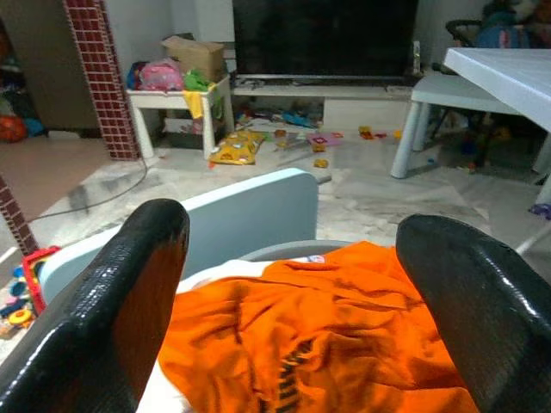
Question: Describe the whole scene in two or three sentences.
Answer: This is an indoor room with a pale floor strewn with small colourful items and packets, and a large dark screen on a low white stand against the back wall. A small white table on the left holds a cardboard box and other belongings, while light-coloured tables stand on the right. In the foreground, orange and white fabric is heaped in front of a pale blue-grey panel, between two black gripper fingers.

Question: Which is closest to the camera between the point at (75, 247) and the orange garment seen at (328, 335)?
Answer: The orange garment seen at (328, 335).

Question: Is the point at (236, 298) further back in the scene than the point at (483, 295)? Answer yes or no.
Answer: Yes.

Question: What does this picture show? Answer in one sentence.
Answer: A gripper's two black fingers reach over a pile of clothing, mostly bright orange, in a cluttered room with a large dark screen at the back.

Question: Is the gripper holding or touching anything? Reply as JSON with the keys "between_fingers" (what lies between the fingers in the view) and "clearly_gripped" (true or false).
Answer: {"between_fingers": "orange fabric with some white fabric", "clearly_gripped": false}

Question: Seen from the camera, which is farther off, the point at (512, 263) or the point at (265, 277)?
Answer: The point at (265, 277).

